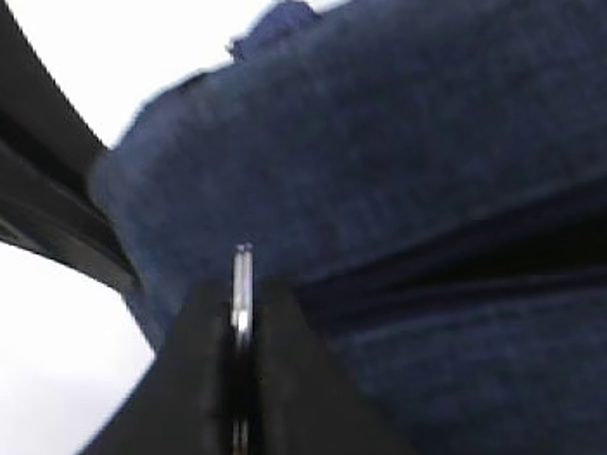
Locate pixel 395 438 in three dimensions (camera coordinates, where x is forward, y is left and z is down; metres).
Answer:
(0.082, -0.008, 0.020)

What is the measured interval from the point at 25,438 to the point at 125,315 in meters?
0.065

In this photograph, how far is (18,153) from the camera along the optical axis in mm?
177

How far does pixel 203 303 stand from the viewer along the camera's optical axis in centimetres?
10.8

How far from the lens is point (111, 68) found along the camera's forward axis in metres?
0.427

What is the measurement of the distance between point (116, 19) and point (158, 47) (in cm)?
3.5

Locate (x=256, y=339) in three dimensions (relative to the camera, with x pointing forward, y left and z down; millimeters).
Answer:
(101, 6, 13)

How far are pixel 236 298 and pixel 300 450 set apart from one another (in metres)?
0.033

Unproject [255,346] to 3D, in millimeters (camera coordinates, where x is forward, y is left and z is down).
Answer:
(101, 6, 14)

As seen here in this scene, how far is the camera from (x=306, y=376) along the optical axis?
0.092m

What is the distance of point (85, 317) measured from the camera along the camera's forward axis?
1.229 feet

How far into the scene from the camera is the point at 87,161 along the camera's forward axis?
0.594 ft

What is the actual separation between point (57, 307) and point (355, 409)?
0.316 meters

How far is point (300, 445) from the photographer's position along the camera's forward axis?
0.080 m

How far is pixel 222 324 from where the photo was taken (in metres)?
0.102

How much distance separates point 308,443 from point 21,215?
118 mm

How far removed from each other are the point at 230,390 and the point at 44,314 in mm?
303

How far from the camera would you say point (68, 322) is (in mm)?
376
